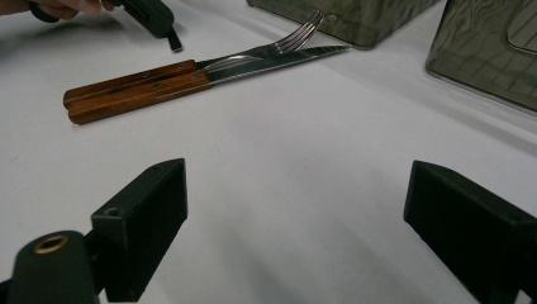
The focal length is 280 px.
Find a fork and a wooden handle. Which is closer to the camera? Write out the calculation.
Fork: pixel (288, 44), depth ≈ 21.6 cm
Wooden handle: pixel (95, 108), depth ≈ 18.5 cm
Depths: 18.5 < 21.6
Closer to the camera: wooden handle
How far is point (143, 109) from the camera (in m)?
0.19
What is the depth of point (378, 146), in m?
0.15
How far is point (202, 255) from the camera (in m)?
0.12
